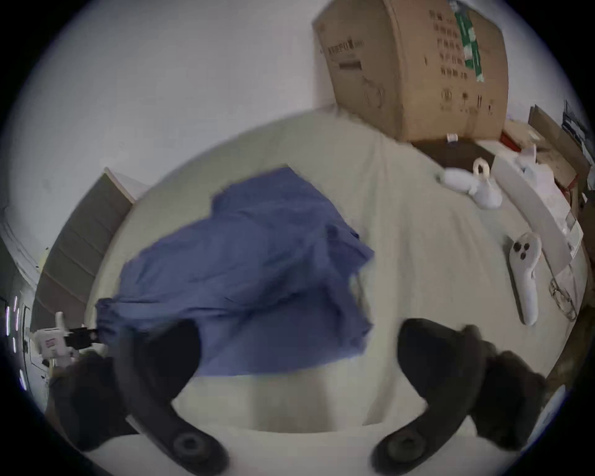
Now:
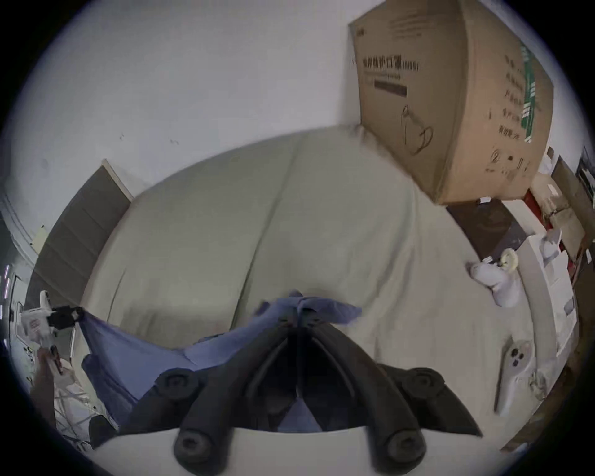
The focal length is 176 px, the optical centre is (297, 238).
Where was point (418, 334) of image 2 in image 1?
[395, 228]
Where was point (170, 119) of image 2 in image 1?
[166, 121]
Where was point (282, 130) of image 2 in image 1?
[267, 118]
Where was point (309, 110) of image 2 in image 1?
[288, 98]
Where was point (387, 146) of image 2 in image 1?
[358, 114]
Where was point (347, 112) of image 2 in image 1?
[323, 95]
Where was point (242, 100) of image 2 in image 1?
[228, 97]
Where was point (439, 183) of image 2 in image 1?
[400, 126]
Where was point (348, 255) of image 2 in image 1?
[321, 182]
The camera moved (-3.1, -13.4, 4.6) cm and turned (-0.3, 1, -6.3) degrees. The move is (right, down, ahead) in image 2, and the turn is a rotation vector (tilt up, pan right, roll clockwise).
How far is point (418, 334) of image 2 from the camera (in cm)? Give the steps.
In image 1: (395, 228)
Lens distortion: too large to triangulate
Estimated depth ≈ 18.3 cm
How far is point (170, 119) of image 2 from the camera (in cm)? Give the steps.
In image 1: (166, 121)
Lens distortion: too large to triangulate
Estimated depth ≈ 57.9 cm
